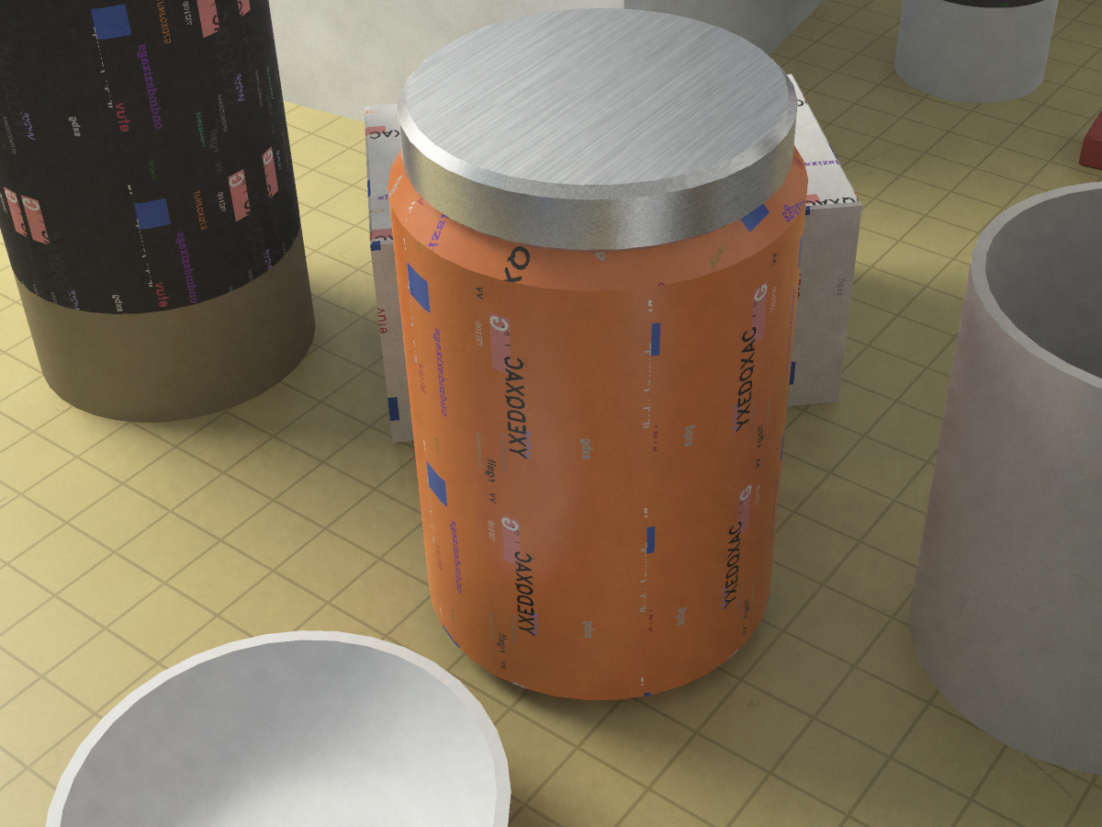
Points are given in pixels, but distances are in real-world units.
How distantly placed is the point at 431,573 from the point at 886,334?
0.611ft

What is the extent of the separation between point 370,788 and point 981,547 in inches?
5.83

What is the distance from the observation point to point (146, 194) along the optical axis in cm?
41.7

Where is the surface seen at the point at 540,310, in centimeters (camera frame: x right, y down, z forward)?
(-0.2, -2.0, 29.8)

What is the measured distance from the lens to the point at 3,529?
16.87 inches

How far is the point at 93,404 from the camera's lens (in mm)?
465

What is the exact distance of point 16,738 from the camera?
1.215 ft

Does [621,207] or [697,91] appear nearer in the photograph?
[621,207]

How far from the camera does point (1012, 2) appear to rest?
0.585m

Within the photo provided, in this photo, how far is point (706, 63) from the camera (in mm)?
323

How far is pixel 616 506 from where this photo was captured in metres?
0.329

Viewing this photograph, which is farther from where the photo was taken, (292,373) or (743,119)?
(292,373)

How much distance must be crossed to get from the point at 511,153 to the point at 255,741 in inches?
6.04

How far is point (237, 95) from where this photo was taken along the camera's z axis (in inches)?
16.49

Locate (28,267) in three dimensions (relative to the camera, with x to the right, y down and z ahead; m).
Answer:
(-0.150, -0.042, 0.442)

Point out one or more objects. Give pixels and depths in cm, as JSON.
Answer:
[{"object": "jar", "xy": [599, 340], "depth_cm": 30.1}]

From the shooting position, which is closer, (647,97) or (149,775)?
(647,97)

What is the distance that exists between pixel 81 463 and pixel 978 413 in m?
0.260
